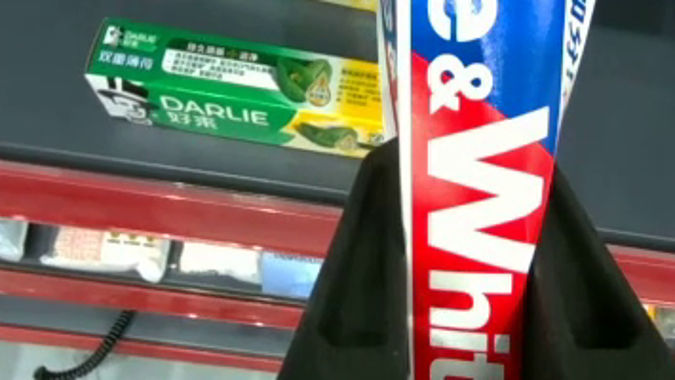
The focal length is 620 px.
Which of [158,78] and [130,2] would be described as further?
[130,2]

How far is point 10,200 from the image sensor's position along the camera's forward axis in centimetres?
35.5

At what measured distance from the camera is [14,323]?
1.121m

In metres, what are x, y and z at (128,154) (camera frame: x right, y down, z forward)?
(-0.110, -0.018, 0.341)

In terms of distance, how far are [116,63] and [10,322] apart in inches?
38.43

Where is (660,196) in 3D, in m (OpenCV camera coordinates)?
(0.191, 0.005, 0.345)

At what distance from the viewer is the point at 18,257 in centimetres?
72.7

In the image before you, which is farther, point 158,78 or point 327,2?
point 327,2

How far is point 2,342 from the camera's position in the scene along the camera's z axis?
3.858 feet

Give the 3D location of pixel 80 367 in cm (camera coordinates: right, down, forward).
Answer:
(-44.7, 31.5, 113.7)

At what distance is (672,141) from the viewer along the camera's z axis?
0.358 meters

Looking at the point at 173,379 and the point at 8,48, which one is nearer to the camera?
the point at 8,48

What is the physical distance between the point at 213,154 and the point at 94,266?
0.456 meters

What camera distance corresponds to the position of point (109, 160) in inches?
13.36

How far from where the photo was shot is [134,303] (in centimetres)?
77.0

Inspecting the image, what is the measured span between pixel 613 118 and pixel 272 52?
20.9 cm

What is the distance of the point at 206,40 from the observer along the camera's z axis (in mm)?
312

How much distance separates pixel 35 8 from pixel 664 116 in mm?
379

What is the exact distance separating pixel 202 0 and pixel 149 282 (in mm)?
453

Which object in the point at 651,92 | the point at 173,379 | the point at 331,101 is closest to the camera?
the point at 331,101

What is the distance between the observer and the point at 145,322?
1139 mm

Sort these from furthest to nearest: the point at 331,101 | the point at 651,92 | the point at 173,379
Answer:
the point at 173,379 → the point at 651,92 → the point at 331,101

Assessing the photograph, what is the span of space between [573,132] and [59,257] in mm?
599
